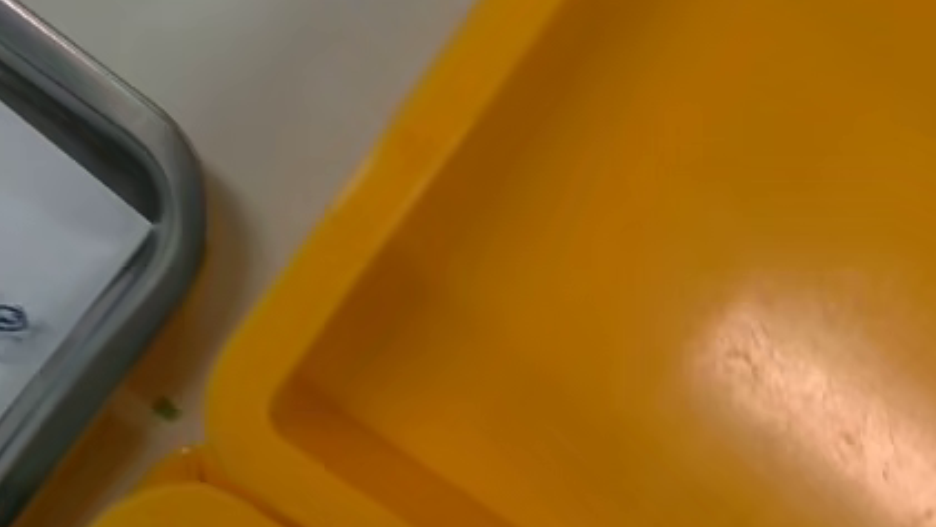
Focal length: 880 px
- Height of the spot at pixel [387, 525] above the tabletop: 6.6 cm
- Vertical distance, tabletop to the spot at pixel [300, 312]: 6.7 cm
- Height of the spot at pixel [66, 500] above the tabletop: 0.0 cm
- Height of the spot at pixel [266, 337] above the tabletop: 6.7 cm
